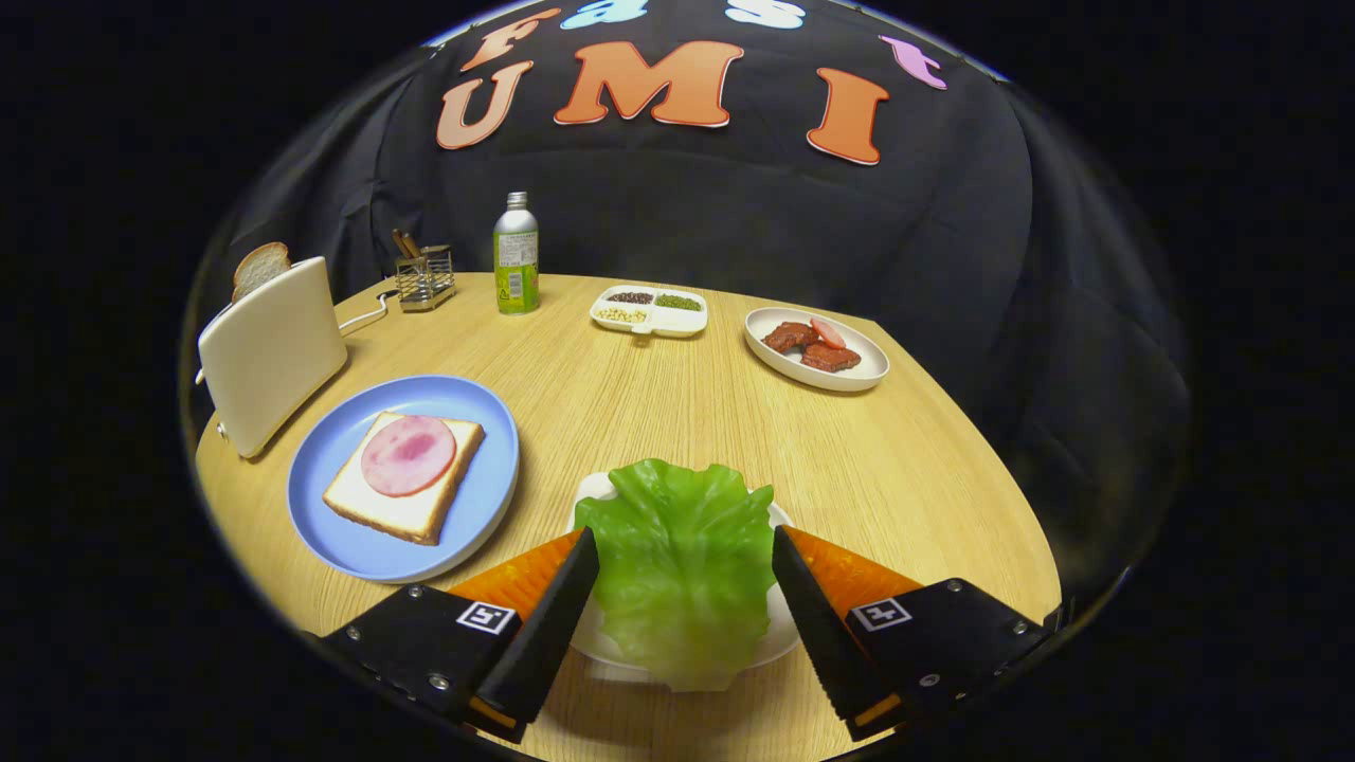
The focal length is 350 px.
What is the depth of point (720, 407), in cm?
32.0
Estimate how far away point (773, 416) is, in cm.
32.0
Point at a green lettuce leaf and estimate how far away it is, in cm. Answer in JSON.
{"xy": [680, 530], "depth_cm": 15.8}
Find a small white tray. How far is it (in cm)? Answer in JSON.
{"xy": [670, 321], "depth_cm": 44.2}
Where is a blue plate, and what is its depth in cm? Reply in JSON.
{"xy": [463, 405], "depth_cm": 24.3}
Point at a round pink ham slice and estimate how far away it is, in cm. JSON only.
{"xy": [411, 448], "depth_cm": 18.0}
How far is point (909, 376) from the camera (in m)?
0.452
